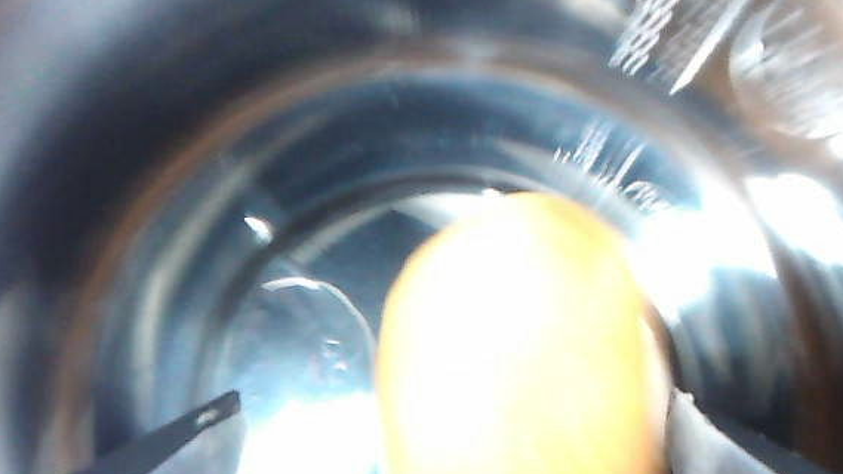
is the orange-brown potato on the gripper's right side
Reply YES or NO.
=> YES.
